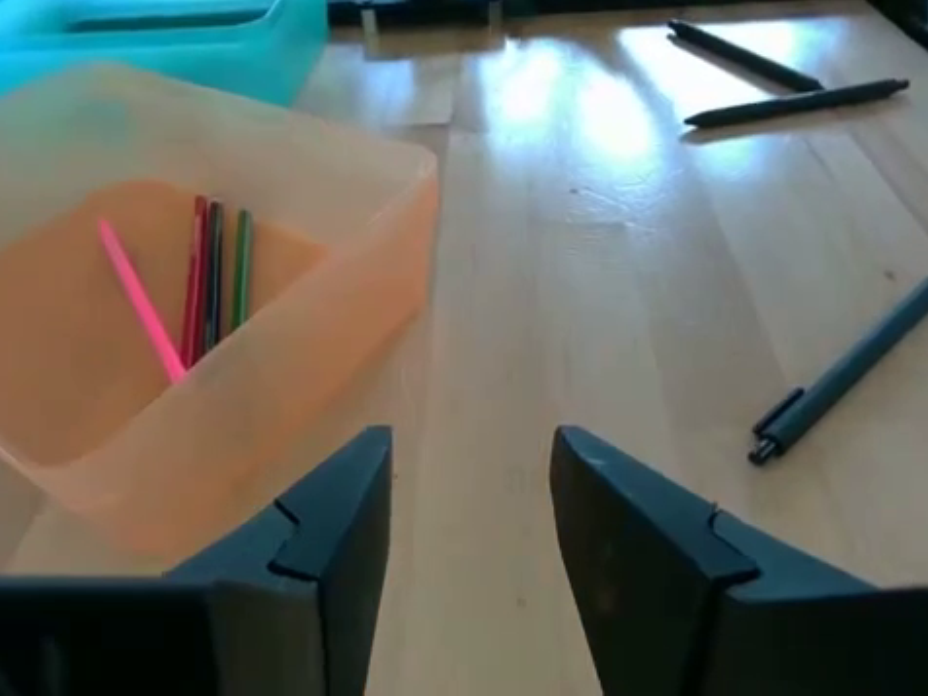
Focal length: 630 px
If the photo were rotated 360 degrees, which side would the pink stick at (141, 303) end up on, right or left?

Left

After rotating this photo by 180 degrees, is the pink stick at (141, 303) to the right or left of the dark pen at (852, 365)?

Right

